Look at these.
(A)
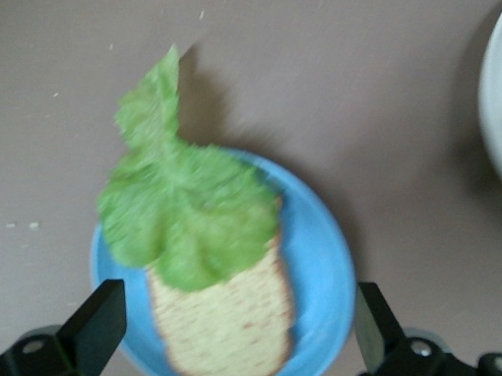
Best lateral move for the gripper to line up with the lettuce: left.
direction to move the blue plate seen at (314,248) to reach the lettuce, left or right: left
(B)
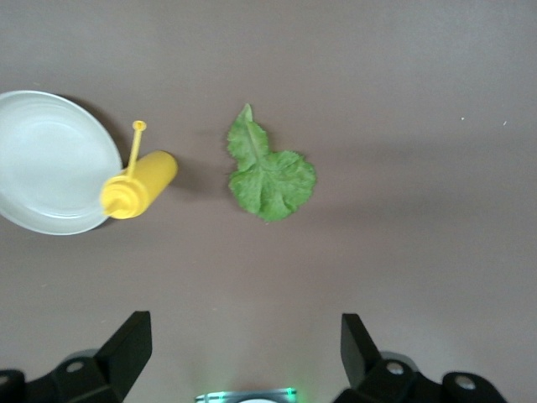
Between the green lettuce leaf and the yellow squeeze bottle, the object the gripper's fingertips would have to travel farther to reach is the green lettuce leaf.
